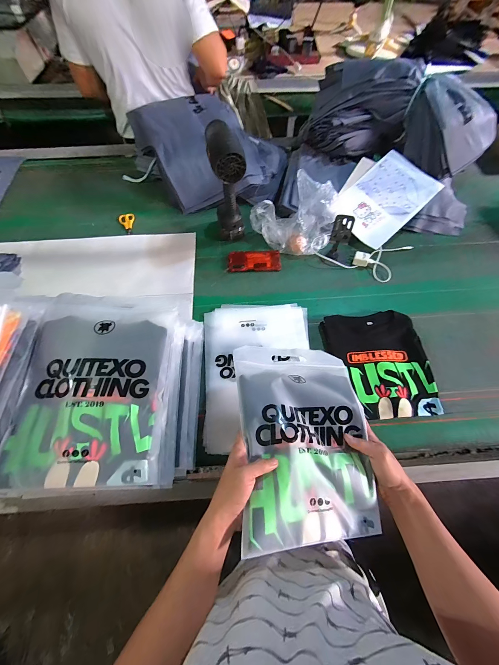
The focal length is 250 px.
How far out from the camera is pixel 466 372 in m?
0.644

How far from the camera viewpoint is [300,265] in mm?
803

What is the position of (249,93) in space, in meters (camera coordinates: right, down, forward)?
(-0.001, -1.400, 1.446)

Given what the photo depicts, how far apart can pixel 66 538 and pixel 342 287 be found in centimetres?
182.8

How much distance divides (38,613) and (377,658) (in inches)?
70.83

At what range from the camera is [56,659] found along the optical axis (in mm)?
1103

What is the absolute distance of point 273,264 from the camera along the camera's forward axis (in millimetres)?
795

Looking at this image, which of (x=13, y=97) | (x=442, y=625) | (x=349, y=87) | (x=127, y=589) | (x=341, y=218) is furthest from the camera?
(x=13, y=97)

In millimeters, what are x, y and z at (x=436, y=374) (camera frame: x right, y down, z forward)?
(501, 114, 664)

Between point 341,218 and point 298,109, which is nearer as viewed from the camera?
point 341,218

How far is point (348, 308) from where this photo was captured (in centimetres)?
74.8

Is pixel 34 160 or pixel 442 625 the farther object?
pixel 34 160

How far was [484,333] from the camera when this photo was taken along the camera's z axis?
2.191ft

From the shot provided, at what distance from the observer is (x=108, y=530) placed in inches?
51.32

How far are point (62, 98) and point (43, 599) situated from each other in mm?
2765

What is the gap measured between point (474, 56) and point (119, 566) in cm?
342.2

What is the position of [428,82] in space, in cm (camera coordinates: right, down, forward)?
(55.3, -77.3, 76.3)

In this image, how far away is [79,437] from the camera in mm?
384

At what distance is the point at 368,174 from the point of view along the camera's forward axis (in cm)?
86.8

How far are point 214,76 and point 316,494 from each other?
1.507 meters

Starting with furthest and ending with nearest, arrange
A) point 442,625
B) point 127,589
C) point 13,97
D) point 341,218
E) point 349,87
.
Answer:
point 13,97, point 127,589, point 349,87, point 341,218, point 442,625

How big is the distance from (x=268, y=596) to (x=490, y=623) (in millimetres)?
273

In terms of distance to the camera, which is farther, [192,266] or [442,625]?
[192,266]
